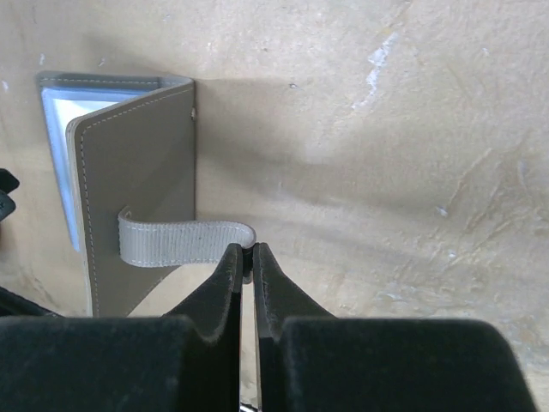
Please determine whether pixel x=542, y=396 is closer to the camera than pixel x=109, y=27. (Y/N)
Y
how far away is pixel x=270, y=232 from the camera in this shot
19.6 cm
am i right that pixel x=116, y=231 is further from camera than pixel x=221, y=58
(Y/N)
N
I need the actual distance from pixel x=221, y=58 to pixel x=109, y=27, not the on-screen one.
7.2 cm
Pixel x=12, y=233 — depth?
34.2 cm
Could you tell me how far apart pixel x=542, y=396 and pixel x=328, y=118 really are?
15.0 cm
Find out if pixel x=328, y=118 is farther than 27 cm from the camera
(Y/N)
N
